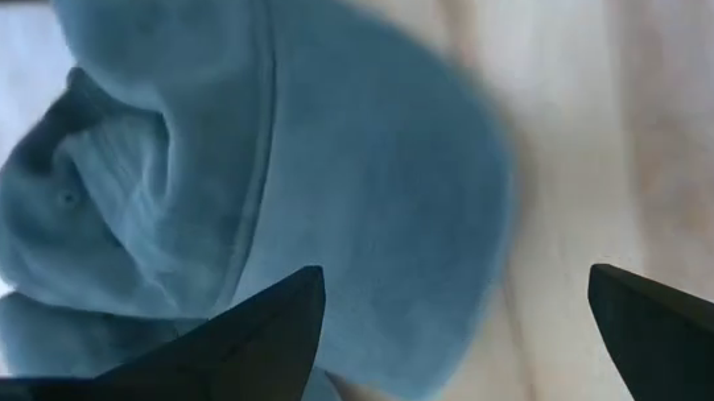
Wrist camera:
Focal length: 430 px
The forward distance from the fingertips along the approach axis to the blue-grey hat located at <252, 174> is 56 mm.
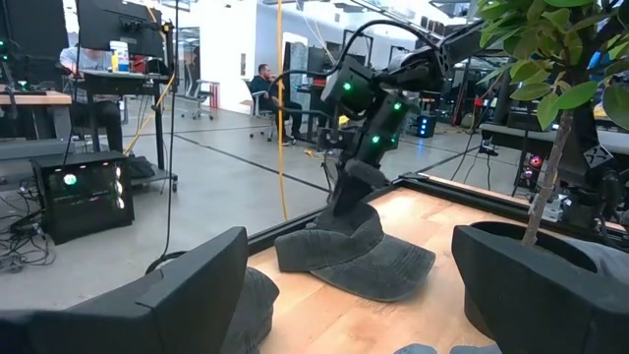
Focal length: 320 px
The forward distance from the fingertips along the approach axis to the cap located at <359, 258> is 245 mm.
